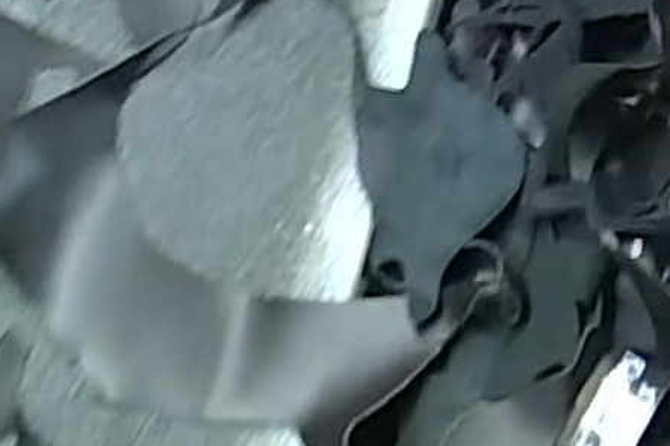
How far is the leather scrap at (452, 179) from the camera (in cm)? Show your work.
Edges: (364, 87), (490, 226)
Real span ≈ 9.4 cm
Apparent span = sqrt((490 - 364)^2 + (226 - 87)^2) = 188 px
Focal length ≈ 980 px
Distance = focal length * real span / apparent span = 980 * 9.4 / 188 = 49.0 cm
